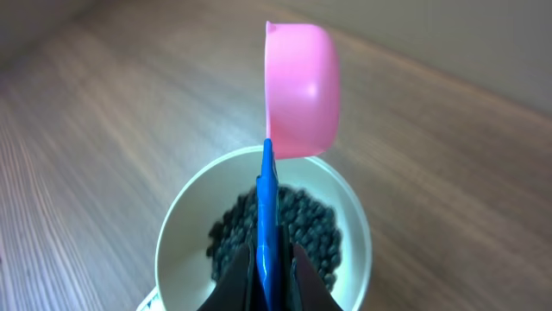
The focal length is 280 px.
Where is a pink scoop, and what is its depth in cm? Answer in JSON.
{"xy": [302, 61], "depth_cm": 12.9}
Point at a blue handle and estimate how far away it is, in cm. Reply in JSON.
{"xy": [267, 180], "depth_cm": 9.5}
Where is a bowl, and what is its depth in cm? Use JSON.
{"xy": [225, 180], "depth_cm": 27.5}
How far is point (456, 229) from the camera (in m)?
0.281
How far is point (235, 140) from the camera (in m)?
0.391
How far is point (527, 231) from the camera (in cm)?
26.7
